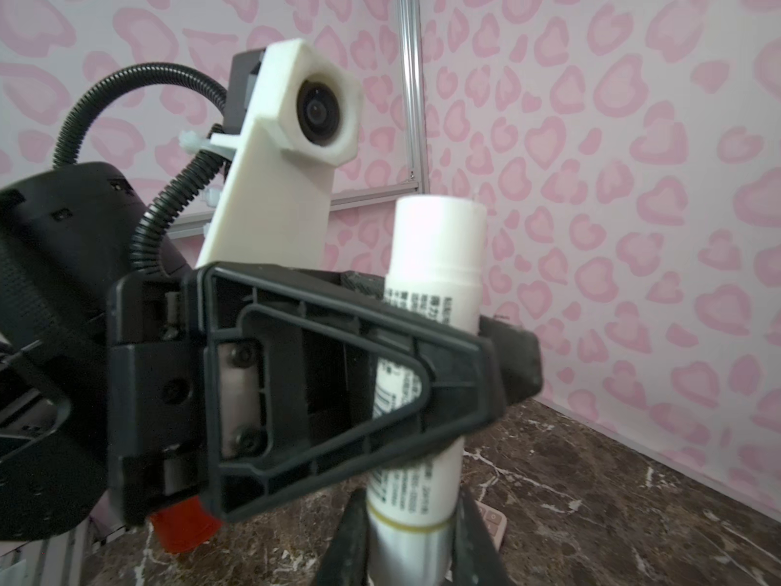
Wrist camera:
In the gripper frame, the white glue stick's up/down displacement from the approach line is 5.5 cm up.
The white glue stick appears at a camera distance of 7.7 cm.
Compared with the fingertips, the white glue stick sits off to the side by 0.7 cm to the right.
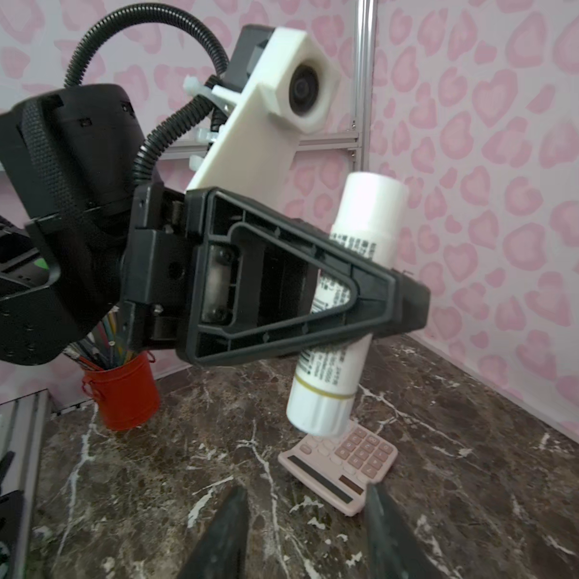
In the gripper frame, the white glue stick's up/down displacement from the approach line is 6.3 cm up.
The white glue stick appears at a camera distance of 11.2 cm.
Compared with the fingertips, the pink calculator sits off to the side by 4.4 cm to the right.
